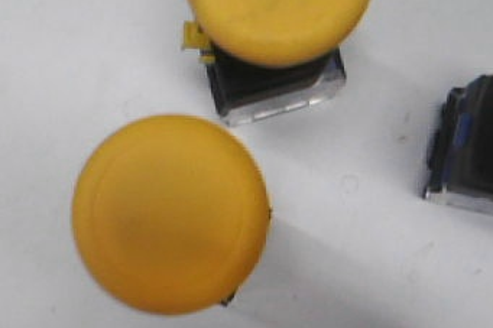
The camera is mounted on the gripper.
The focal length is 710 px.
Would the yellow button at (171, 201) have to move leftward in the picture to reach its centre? no
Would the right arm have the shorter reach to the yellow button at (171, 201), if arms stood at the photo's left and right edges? no
